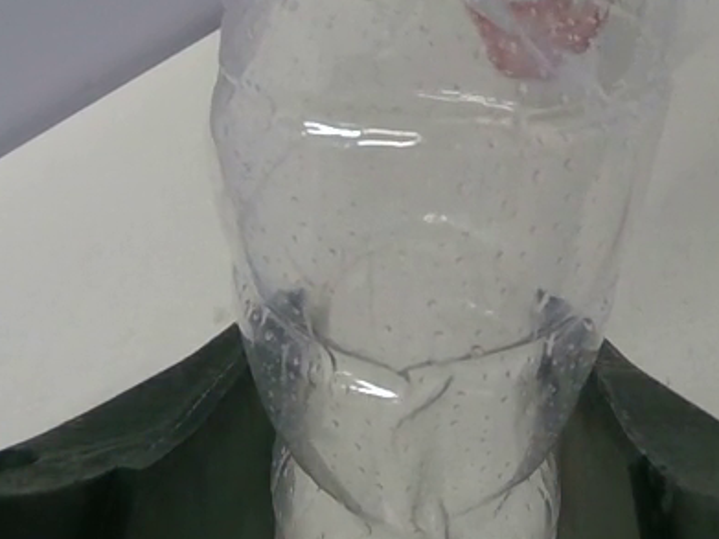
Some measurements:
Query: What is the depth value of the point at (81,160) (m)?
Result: Roughly 0.58 m.
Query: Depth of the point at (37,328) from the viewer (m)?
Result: About 0.50 m from the camera.
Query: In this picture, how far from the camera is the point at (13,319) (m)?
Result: 0.51 m from the camera.
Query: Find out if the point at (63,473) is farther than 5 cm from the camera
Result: yes
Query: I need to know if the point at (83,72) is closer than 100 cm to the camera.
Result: yes
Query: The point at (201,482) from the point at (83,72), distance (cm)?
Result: About 58 cm, straight-line.
